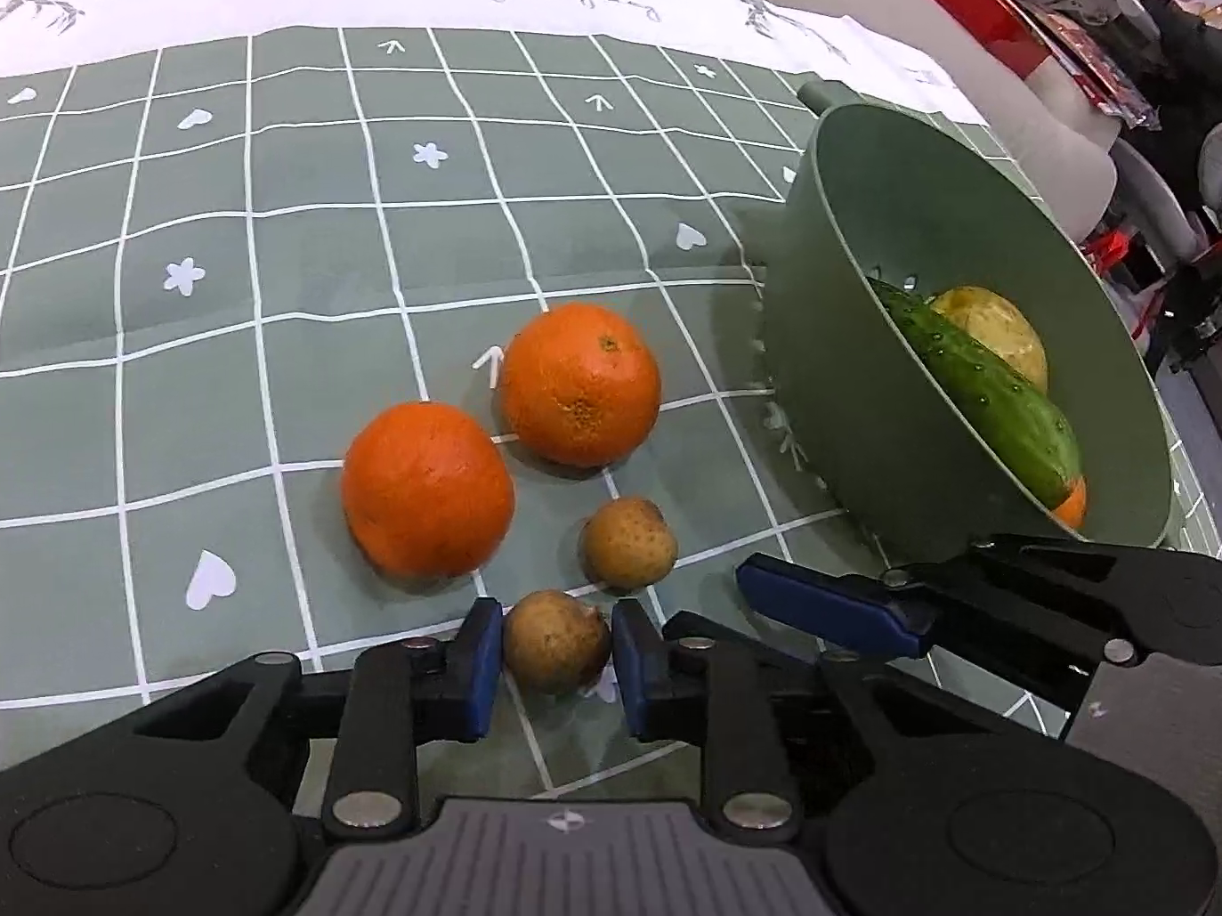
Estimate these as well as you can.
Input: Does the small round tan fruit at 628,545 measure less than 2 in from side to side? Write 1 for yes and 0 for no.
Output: 1
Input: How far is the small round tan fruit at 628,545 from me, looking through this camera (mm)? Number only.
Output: 168
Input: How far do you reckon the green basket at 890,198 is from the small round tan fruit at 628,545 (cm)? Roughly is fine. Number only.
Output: 21
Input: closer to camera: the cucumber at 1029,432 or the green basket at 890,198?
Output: cucumber
